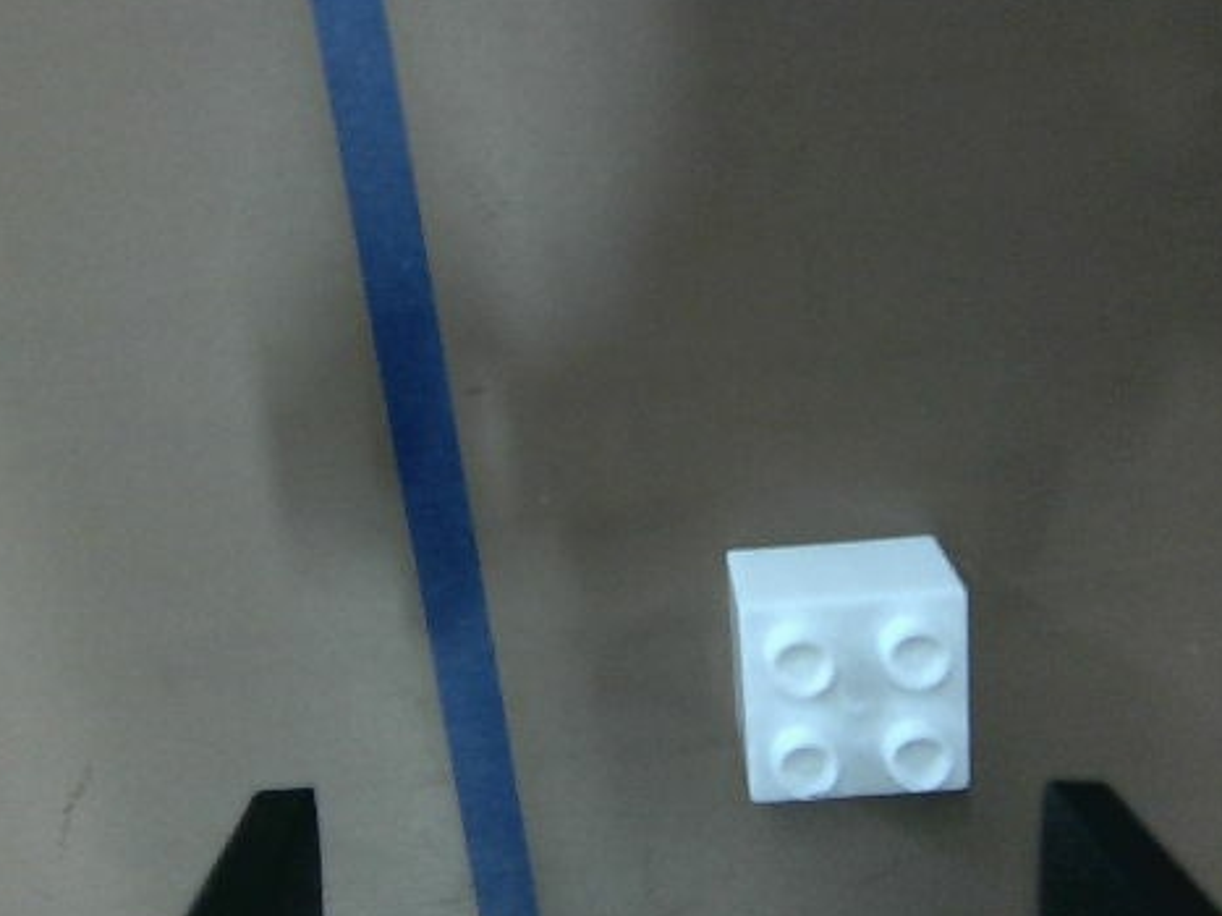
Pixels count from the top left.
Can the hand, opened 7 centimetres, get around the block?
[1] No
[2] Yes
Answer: [2] Yes
